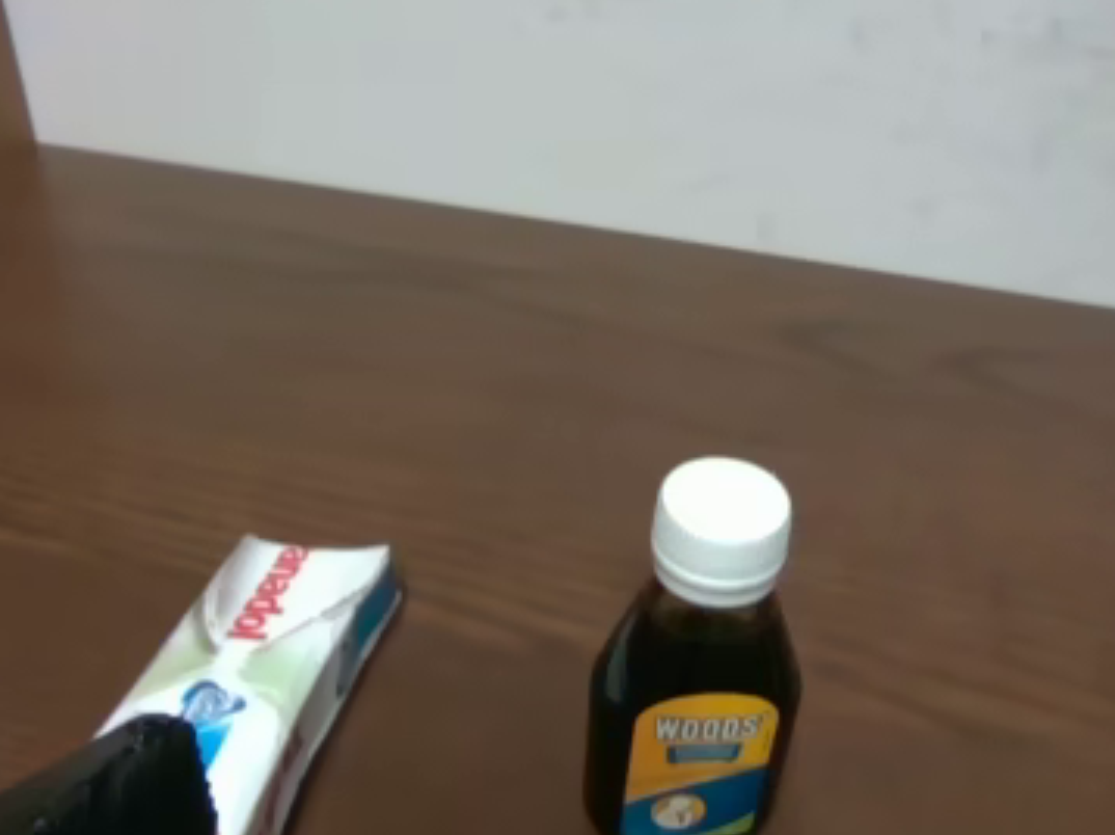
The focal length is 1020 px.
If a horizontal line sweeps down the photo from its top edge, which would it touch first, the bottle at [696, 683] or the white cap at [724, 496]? the white cap
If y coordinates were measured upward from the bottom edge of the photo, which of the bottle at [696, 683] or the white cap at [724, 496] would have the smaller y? the bottle
